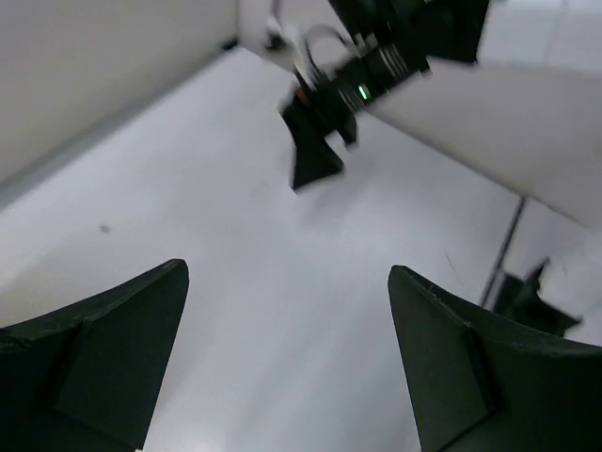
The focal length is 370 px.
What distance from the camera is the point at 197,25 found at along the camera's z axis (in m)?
0.777

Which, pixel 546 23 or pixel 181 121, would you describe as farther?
pixel 181 121

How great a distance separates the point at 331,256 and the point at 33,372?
0.535 meters

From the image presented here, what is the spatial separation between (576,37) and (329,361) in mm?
432

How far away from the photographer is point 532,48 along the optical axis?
284 millimetres

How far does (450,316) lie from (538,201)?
75.5cm

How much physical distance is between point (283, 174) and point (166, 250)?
0.785 ft

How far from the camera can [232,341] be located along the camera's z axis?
503 millimetres

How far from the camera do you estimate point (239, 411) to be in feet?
1.513

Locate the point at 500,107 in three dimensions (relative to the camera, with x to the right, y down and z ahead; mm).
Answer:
(350, -213, 642)

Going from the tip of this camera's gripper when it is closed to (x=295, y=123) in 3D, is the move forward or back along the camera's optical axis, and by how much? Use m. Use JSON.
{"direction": "forward", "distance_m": 0.245}

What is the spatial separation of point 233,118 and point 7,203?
39.9 centimetres

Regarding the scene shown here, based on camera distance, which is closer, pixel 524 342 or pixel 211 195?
pixel 524 342

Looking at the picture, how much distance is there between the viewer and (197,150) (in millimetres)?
667

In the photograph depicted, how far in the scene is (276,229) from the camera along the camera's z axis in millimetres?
604

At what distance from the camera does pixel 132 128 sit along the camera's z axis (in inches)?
26.52

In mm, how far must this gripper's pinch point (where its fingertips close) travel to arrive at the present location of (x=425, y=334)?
62

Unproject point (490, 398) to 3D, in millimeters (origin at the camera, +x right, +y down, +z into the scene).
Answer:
(36, 32, 69)

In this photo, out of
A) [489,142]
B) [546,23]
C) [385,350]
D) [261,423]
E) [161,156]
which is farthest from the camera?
[489,142]

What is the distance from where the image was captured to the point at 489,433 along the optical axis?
0.236 feet

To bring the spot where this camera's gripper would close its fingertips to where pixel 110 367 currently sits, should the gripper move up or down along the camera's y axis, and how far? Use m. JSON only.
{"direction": "down", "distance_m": 0.018}

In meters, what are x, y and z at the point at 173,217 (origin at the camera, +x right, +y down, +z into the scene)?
(-0.203, -0.018, 0.589)

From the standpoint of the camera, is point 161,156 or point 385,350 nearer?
point 385,350

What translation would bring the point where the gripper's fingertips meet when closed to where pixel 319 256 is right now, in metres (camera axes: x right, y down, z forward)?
(0.035, 0.026, 0.439)

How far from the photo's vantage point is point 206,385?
18.53 inches

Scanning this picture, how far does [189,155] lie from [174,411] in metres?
0.413

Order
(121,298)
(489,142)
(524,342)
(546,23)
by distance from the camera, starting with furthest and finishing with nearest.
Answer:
(489,142) > (546,23) > (121,298) > (524,342)
